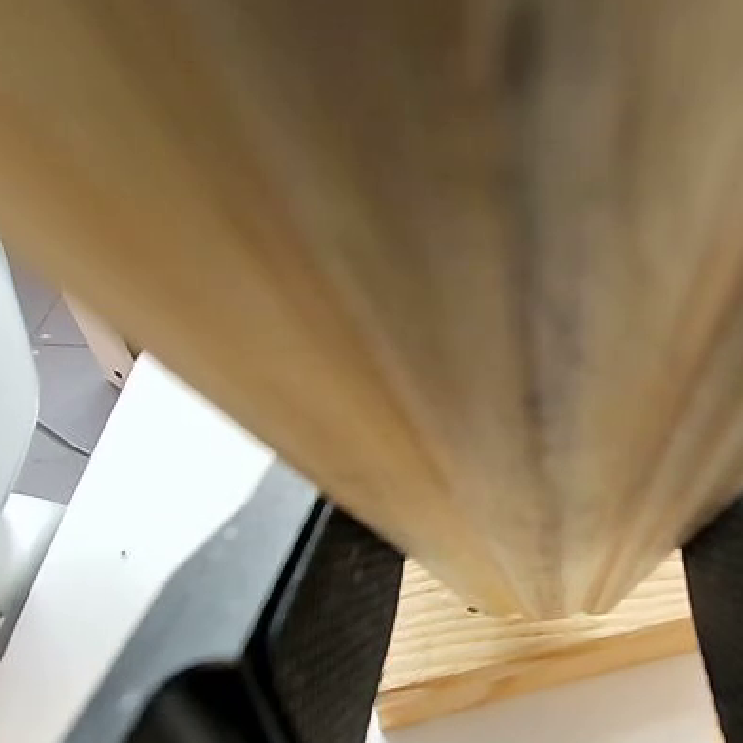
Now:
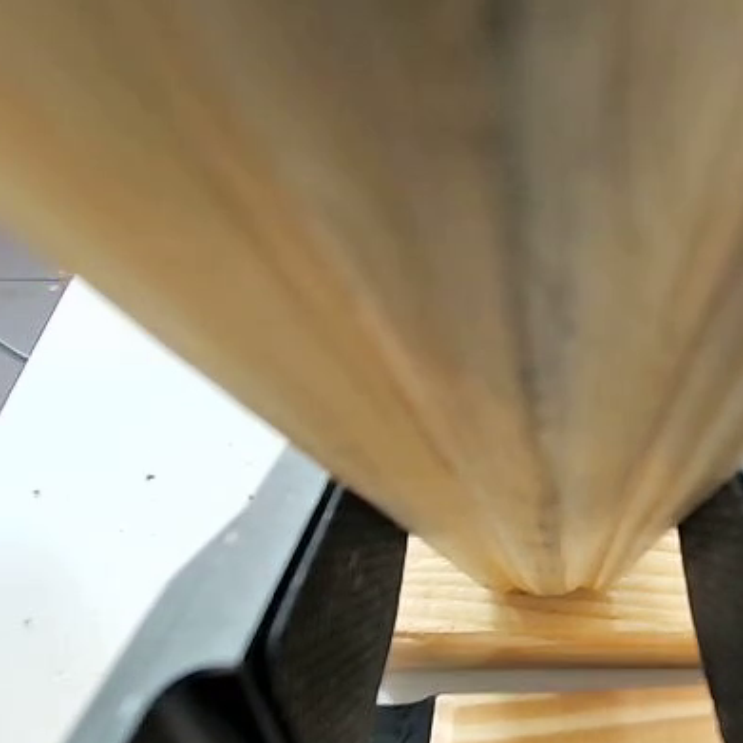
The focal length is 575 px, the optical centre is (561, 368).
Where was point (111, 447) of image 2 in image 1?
[195, 529]
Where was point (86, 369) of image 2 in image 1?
[166, 457]
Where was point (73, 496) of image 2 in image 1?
[162, 574]
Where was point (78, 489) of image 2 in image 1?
[166, 567]
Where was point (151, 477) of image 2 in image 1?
hidden
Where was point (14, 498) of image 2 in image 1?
[103, 576]
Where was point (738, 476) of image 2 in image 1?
on the gripper
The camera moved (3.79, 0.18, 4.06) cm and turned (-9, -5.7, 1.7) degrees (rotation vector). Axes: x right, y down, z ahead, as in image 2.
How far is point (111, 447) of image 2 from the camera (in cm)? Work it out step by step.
Same point in image 1: (195, 529)
Lens distortion: small
Corrected for the turn = (195, 529) rotated by (9, 5.7, -1.7) degrees = (284, 438)
Disparity in x = 284 - 111 = 173 px
Pixels from centre = 284 - 561 = -277 px
Depth = (focal length * move right - pixels from centre * move ahead) / disparity = (575 * 3.79 - (-277) * 4.06) / 173 = (2179.25 - (-1124.62)) / 173 = 3303.87 / 173 = 19.1 cm
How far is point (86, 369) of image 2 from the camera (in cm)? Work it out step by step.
Same point in image 1: (166, 457)
Lens distortion: small
Corrected for the turn = (166, 457) rotated by (9, 5.7, -1.7) degrees = (251, 373)
Disparity in x = 251 - 86 = 165 px
Pixels from centre = 251 - 561 = -310 px
Depth = (focal length * move right - pixels from centre * move ahead) / disparity = (575 * 3.79 - (-310) * 4.06) / 165 = (2179.25 - (-1258.6)) / 165 = 3437.85 / 165 = 20.8 cm
